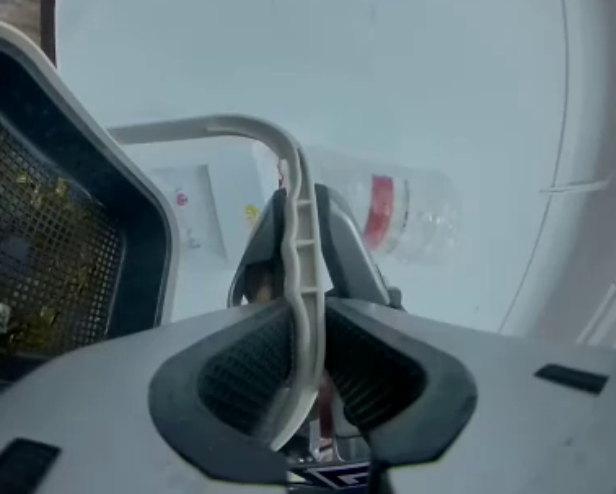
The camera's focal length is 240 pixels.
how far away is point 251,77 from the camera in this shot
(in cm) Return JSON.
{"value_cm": 49.7}
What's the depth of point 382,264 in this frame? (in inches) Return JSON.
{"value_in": 26.6}
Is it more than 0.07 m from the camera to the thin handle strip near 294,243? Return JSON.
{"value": true}
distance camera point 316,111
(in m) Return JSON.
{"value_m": 0.549}
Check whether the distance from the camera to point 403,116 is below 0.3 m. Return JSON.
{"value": false}
